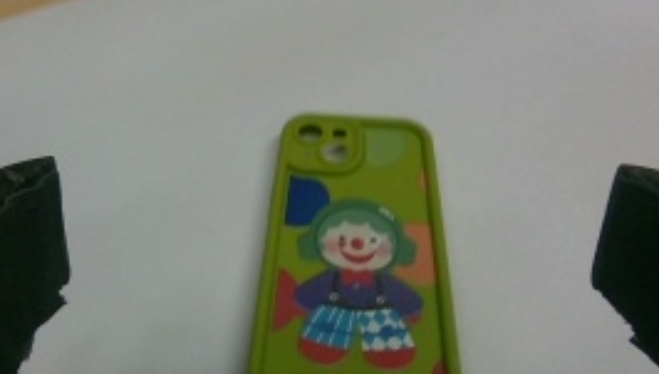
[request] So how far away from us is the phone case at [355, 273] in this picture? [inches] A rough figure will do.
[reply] 9 in.
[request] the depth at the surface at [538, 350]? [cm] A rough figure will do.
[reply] 22 cm.
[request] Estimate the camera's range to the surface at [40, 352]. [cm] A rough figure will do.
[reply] 20 cm.
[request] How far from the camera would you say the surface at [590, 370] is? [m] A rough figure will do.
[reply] 0.21 m.
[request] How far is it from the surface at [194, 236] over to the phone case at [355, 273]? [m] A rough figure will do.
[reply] 0.08 m.
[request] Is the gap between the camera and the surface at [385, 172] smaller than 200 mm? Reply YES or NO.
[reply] NO.
